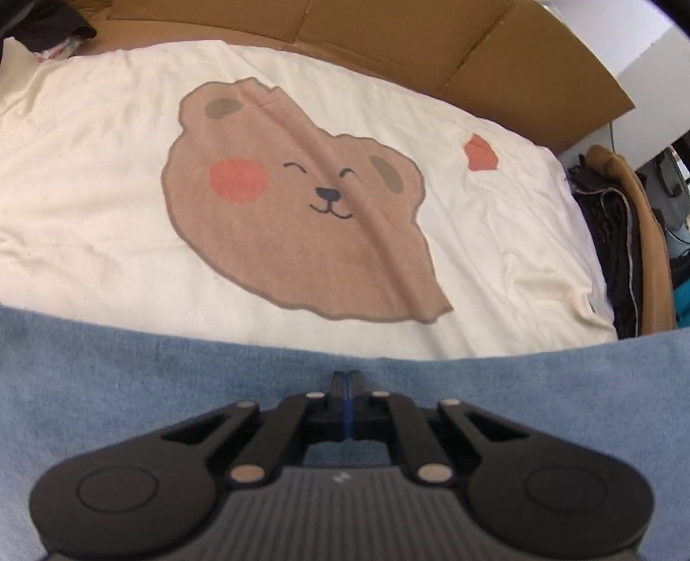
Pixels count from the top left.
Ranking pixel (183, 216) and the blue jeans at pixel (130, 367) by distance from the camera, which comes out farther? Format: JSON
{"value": "pixel (183, 216)"}
